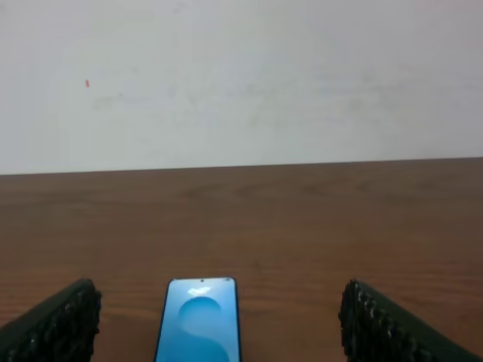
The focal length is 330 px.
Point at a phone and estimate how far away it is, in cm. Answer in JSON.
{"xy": [199, 322], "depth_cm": 30.9}
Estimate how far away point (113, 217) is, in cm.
48.9
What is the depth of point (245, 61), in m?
0.549
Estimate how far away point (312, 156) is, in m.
0.636
